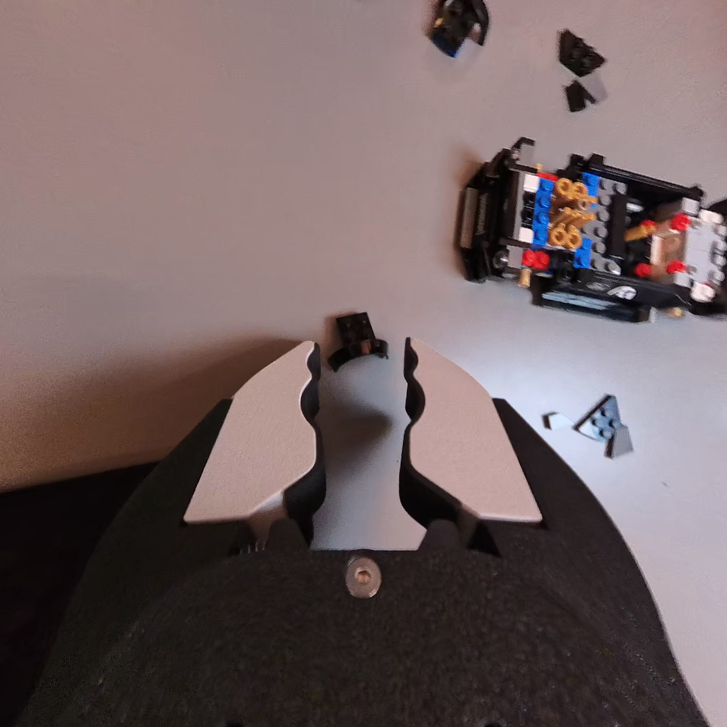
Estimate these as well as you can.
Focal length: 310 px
<question>How far is pixel 547,654 from me, looking through this camera?</question>
<answer>4.2 cm</answer>
<question>Report the depth difference of pixel 347,64 with respect to pixel 475,657.</question>
<answer>11.4 cm</answer>
<question>hey which is further back, pixel 627,186 or pixel 79,261</question>
<answer>Pixel 627,186</answer>
